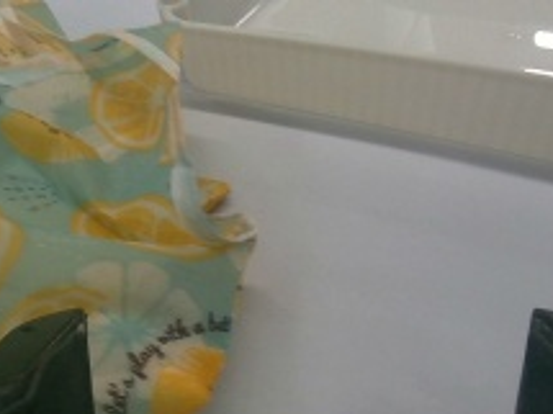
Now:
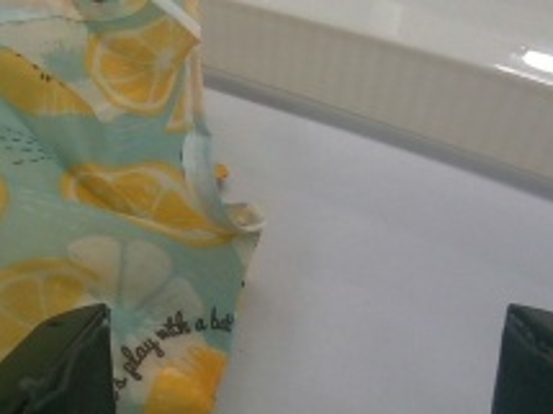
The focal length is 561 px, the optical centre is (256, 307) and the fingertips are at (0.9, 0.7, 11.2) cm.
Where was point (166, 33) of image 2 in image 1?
[157, 72]
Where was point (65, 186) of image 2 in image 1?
[75, 223]
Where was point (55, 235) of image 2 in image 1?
[65, 265]
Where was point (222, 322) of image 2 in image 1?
[220, 324]
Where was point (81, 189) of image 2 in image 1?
[91, 223]
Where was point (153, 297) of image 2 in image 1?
[153, 308]
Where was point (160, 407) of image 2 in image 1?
[164, 401]
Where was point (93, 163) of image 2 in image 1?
[99, 200]
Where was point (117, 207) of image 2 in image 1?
[122, 235]
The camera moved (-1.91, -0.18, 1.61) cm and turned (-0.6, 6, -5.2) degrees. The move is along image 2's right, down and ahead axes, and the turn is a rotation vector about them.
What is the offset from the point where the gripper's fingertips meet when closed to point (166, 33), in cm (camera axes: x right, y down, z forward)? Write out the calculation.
In image 1: (157, 72)
Lens distortion: small
Without the rotation = (157, 72) rotated by (0.6, -6, 5.2) degrees = (117, 49)
Disparity in x = 117 - 166 = -49 px
Pixels from centre = 117 - 256 = -139 px
Depth = (focal length * move right - pixels from centre * move ahead) / disparity = (561 * (-1.91) - (-139) * 1.61) / (-49) = (-1071.51 - (-223.79)) / (-49) = -847.72 / (-49) = 17.3 cm
Right of the camera = (x - centre x) * depth / focal length = (166 - 256) * 17.3 / 561 = -2.8 cm
Down from the camera = (y - centre y) * depth / focal length = (33 - 307) * 17.3 / 561 = -8.4 cm
From the fingertips = (right, down, depth) - fingertips = (-2.8, -8.4, 17.3) - (0.9, 0.7, 11.2) = (-3.7, -9.1, 6.1) cm
Between the fingers? no
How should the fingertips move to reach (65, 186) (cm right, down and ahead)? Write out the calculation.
In image 1: (75, 223)
Lens distortion: small
Without the rotation = (75, 223) rotated by (0.6, -6, 5.2) degrees = (16, 194)
Disparity in x = 16 - 65 = -49 px
Pixels from centre = 16 - 256 = -240 px
Depth = (focal length * move right - pixels from centre * move ahead) / disparity = (561 * (-1.91) - (-240) * 1.61) / (-49) = (-1071.51 - (-386.4)) / (-49) = -685.11 / (-49) = 14.0 cm
Right of the camera = (x - centre x) * depth / focal length = (65 - 256) * 14.0 / 561 = -4.8 cm
Down from the camera = (y - centre y) * depth / focal length = (186 - 307) * 14.0 / 561 = -3.0 cm
From the fingertips = (right, down, depth) - fingertips = (-4.8, -3.0, 14.0) - (0.9, 0.7, 11.2) = (-5.7, -3.7, 2.8) cm
Between the fingers? no
